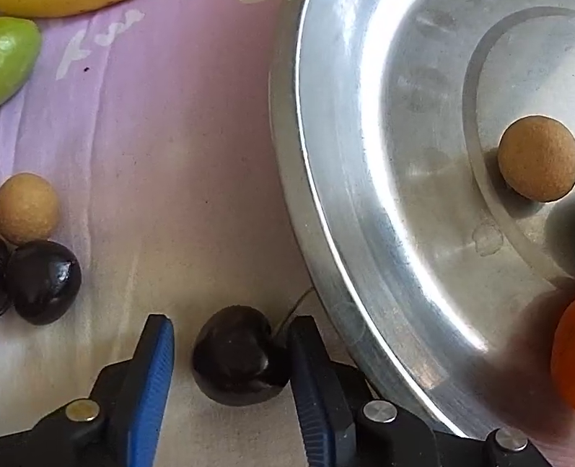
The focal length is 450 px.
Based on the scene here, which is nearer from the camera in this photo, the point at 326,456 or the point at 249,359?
the point at 326,456

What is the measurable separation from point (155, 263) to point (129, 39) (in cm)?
9.4

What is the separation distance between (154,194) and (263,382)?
71 mm

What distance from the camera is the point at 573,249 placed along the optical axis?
0.403ft

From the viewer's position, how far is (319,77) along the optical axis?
0.117 m

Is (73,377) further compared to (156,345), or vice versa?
(73,377)

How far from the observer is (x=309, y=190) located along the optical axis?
10.3 centimetres

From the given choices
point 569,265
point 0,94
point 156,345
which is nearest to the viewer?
point 156,345

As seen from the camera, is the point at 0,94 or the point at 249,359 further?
the point at 0,94

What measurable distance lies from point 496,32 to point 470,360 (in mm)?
116

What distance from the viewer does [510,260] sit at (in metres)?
0.125

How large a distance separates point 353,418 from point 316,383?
13 millimetres

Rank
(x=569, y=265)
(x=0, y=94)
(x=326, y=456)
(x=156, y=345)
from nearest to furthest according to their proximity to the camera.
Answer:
(x=326, y=456) → (x=156, y=345) → (x=569, y=265) → (x=0, y=94)

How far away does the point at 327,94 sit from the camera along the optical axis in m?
0.119

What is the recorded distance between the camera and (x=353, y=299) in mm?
97

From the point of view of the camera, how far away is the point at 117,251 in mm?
138

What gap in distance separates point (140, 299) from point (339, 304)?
0.068m

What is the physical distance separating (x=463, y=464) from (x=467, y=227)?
75mm

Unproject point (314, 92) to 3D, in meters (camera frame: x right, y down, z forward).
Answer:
(0.008, -0.037, 0.114)

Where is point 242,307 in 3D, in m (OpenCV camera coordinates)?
(-0.012, 0.020, 0.121)

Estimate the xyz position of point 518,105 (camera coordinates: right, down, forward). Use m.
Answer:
(0.082, -0.043, 0.135)

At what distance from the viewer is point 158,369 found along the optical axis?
0.311 ft

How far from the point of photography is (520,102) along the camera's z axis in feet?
0.445
